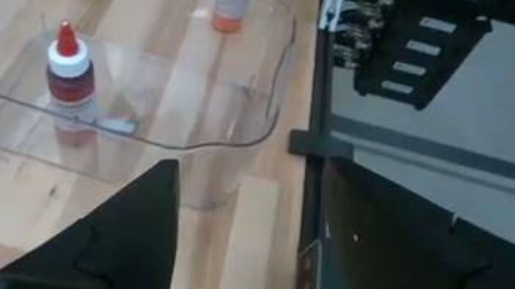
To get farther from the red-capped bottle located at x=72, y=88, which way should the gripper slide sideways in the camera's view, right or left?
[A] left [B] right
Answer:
[B]
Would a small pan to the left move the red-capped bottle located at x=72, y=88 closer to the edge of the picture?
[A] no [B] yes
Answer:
[A]
